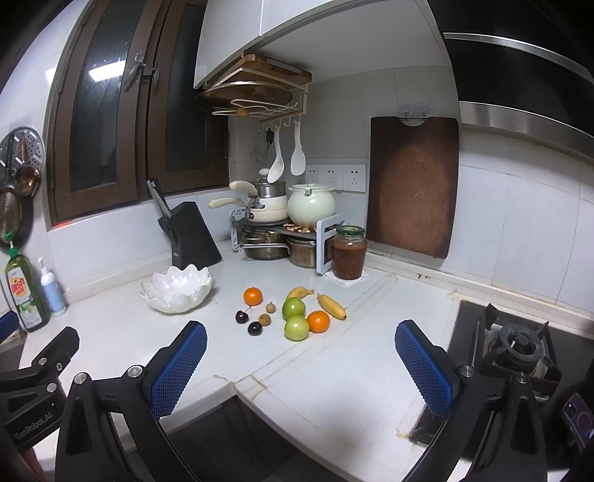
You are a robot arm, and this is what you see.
> how far between the point at (173, 217) and the point at (307, 398)
a: 16.4 in
b: 24.1 in
c: 11.2 in
b
> Work out whether the point at (248, 337) or the point at (307, 398) is the more distant one.
a: the point at (248, 337)
b: the point at (307, 398)
a
> Could you work out the distance between the point at (209, 206) and the point at (248, 337)?
a: 17.4 in
b: 8.4 in
a
> Of the point at (209, 206) and the point at (261, 345), which one is farther from the camera?
a: the point at (261, 345)
b: the point at (209, 206)
b
> What's the depth of the point at (235, 439) in this frame?
a: 5.0 in
b: 8.3 in
c: 13.7 in
c
> What is the distance between the camera and the point at (185, 85)?
a: 62.0 in
b: 39.4 in
c: 25.0 in
d: 15.9 in
c
> How far does the camera sit from the point at (173, 217)?
a: 53.2 in
b: 24.4 in
b
